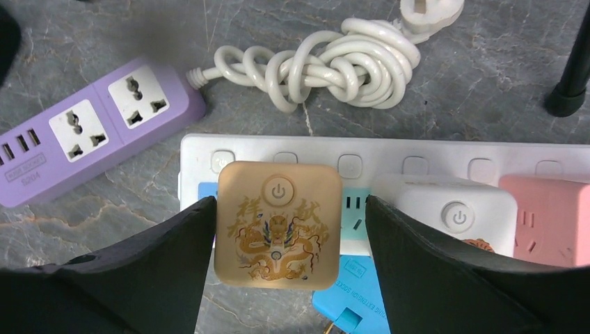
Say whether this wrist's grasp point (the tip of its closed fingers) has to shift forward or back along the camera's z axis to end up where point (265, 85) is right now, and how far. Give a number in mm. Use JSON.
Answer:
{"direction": "forward", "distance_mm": 36}

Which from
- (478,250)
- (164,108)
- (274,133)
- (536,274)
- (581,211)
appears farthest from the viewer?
(274,133)

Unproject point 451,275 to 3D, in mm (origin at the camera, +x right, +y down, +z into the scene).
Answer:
(37, 25, 70)

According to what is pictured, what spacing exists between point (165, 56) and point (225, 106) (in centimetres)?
6.0

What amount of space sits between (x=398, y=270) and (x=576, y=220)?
9.3cm

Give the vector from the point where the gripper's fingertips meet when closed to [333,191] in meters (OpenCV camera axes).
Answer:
(0.019, -0.007, -0.017)

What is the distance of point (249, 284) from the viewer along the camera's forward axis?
13.0cm

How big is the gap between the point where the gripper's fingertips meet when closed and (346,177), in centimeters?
5.9

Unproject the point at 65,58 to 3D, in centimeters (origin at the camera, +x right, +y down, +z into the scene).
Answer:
(-18.0, -8.6, 23.5)

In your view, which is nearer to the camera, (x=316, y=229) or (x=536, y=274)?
(x=536, y=274)

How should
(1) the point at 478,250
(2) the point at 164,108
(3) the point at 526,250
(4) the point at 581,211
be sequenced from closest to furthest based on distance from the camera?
1. (1) the point at 478,250
2. (4) the point at 581,211
3. (3) the point at 526,250
4. (2) the point at 164,108

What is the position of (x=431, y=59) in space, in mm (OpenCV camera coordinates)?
(101, -79, 218)

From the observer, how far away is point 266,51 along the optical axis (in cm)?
20.5

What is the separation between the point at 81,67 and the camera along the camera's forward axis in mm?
235

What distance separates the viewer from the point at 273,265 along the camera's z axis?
130 millimetres

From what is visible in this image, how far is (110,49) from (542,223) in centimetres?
30.5

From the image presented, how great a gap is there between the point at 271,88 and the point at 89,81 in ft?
0.519

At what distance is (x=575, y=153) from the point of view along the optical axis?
0.184 metres

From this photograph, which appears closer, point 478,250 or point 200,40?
point 478,250

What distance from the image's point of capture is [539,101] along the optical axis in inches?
8.45

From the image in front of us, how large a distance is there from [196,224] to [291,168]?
0.046 m

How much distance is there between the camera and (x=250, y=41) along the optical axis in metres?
0.225

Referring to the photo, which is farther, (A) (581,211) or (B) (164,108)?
(B) (164,108)

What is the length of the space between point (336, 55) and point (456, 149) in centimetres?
9.7

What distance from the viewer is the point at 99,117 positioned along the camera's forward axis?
204 mm

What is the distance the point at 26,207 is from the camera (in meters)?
0.243

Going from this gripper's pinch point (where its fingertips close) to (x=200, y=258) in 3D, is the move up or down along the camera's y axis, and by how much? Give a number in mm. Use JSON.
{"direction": "down", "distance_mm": 19}
